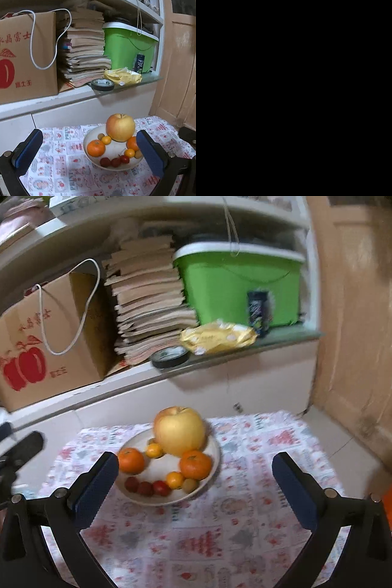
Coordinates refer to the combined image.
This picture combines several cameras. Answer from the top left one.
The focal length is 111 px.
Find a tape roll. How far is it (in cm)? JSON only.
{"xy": [103, 85], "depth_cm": 43.4}
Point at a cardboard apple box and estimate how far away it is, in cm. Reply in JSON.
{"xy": [4, 64], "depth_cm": 25.5}
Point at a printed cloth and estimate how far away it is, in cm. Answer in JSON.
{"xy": [62, 176], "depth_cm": 22.2}
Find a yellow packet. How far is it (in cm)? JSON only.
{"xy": [122, 75], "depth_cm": 42.5}
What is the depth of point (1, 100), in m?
0.297
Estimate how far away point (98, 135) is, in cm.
34.1
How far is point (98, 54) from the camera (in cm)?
48.3
